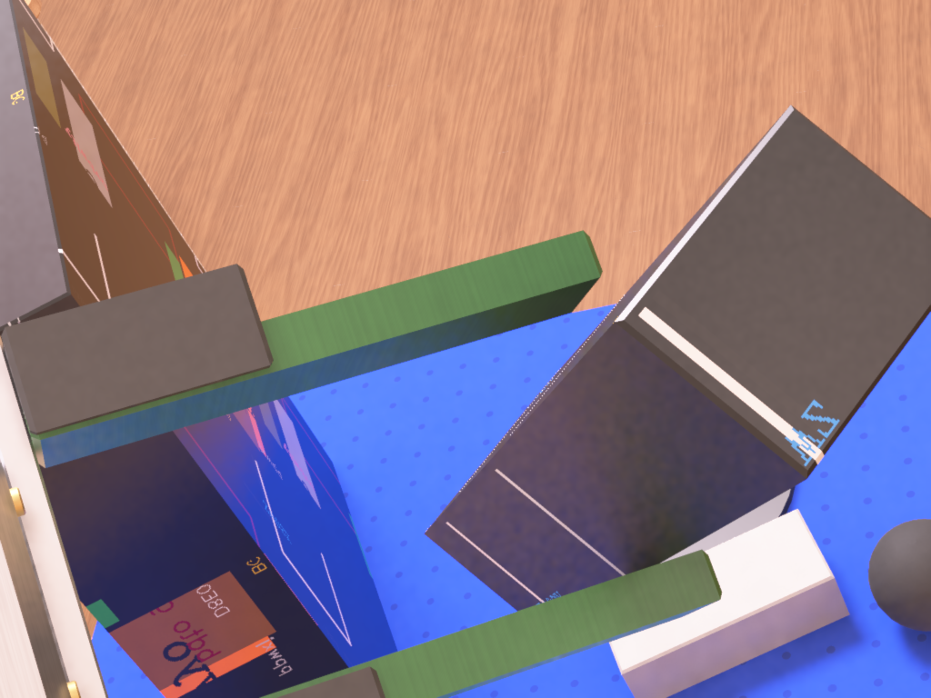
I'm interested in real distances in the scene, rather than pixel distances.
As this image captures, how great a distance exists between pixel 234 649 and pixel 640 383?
0.370 metres

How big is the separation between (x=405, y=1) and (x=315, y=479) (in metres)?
2.002

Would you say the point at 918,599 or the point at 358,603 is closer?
the point at 918,599

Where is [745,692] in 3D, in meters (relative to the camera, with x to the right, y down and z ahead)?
(0.103, 0.126, 0.685)

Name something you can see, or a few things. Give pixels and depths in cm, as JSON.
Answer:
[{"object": "block", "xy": [748, 616], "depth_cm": 67.7}]

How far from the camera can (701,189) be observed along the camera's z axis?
217.7 cm

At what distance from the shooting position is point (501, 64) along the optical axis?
250.2 centimetres

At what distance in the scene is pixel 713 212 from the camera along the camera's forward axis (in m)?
0.270

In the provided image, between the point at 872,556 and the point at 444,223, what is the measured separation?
167.5 cm

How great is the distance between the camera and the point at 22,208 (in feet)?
1.819

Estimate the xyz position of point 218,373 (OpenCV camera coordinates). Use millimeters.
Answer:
(-43, 4, 327)

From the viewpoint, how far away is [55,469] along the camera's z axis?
1.809ft

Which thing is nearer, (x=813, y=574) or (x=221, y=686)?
(x=221, y=686)

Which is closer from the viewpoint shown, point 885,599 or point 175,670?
point 175,670

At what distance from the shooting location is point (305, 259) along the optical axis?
2373 mm

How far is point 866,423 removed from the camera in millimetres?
749

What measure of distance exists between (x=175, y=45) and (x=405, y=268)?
2.556 ft

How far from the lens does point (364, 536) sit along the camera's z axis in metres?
0.812
